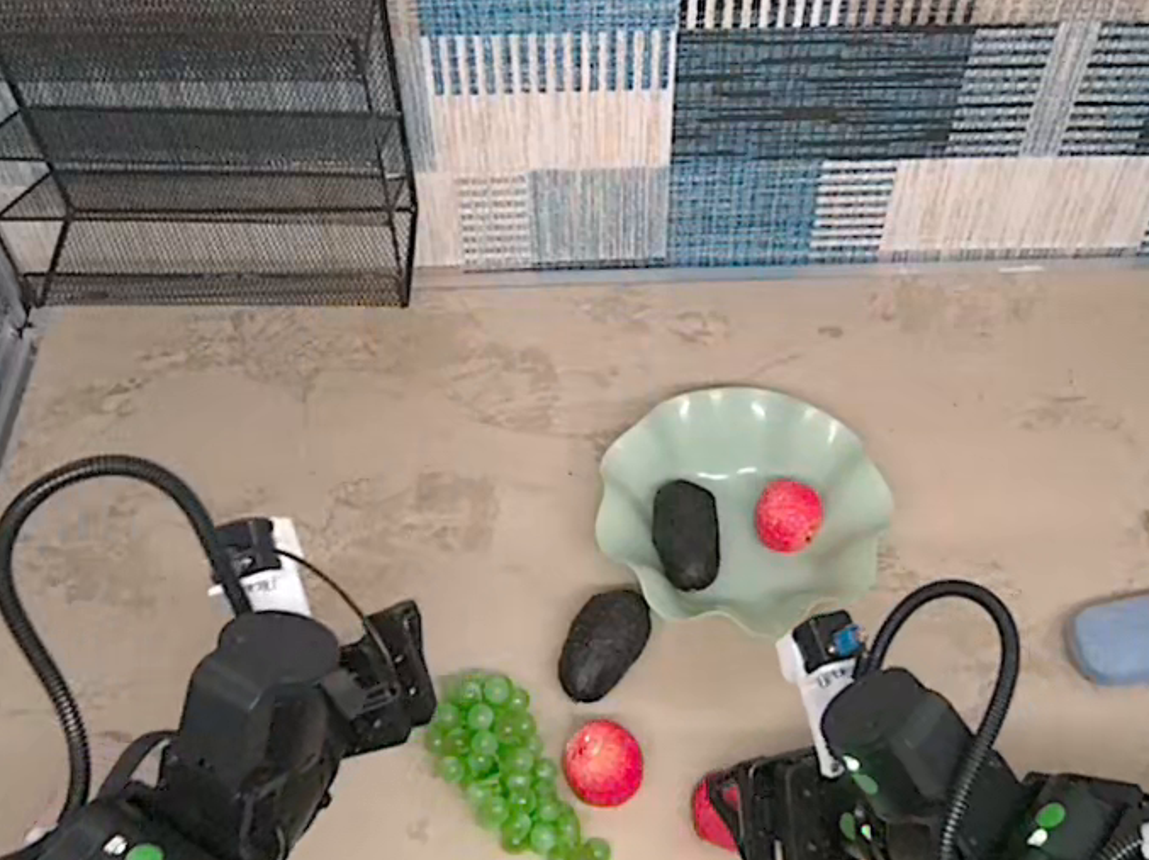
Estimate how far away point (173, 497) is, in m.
0.625
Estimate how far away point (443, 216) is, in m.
1.216
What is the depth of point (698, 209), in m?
1.225
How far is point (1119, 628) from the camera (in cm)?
97.5
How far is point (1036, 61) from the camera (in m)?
1.110
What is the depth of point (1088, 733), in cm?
96.8
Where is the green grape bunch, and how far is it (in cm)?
(481, 731), 88.7 cm
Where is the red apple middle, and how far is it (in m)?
(603, 762), 0.876 m
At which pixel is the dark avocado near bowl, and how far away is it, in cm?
(608, 633), 93.3 cm
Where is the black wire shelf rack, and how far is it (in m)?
(141, 114), 1.124 m
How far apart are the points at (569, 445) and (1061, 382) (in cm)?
44.7
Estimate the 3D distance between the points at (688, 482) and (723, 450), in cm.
5.2
